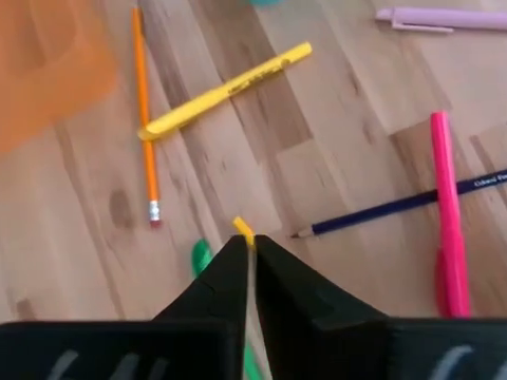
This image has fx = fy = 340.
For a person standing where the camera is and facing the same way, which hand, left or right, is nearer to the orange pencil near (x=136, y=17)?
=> Left.
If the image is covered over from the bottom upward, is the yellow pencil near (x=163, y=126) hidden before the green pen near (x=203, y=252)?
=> No.
